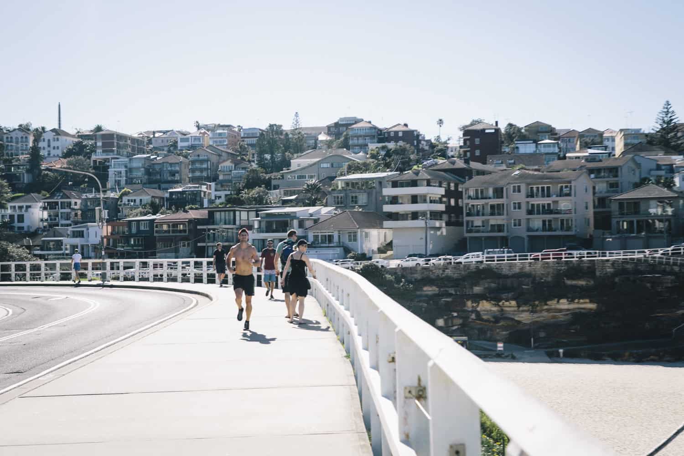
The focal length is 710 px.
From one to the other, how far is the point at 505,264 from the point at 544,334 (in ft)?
27.0

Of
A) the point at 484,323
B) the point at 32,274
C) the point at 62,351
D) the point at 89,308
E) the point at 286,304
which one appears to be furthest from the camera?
the point at 484,323

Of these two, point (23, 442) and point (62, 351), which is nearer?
point (23, 442)

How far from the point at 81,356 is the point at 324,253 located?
64.9 metres

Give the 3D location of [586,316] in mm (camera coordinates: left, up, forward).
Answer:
(-22793, -8221, 66312)

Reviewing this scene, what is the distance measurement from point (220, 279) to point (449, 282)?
1697 inches

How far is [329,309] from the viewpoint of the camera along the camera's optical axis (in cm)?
1523

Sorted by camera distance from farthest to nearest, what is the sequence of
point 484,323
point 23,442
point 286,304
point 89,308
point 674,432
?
point 484,323
point 674,432
point 89,308
point 286,304
point 23,442

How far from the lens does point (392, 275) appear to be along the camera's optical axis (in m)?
66.4

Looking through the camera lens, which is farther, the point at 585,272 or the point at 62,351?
the point at 585,272

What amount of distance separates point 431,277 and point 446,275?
1.54m

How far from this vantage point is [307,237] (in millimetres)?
78562

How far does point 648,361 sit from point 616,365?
469 cm

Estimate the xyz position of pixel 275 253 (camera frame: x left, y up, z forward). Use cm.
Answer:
(194, -75, 2077)

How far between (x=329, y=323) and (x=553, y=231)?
6683 cm

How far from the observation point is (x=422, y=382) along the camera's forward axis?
3.53m

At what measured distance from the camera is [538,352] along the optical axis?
56.7 meters

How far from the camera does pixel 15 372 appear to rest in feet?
32.8

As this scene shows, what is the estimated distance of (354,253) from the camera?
2972 inches

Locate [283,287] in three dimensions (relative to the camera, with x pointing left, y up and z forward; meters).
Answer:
(1.27, -1.29, 15.47)

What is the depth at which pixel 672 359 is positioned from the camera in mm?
54406

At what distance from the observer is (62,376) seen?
9.20 metres

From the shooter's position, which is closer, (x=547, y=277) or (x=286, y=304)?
(x=286, y=304)
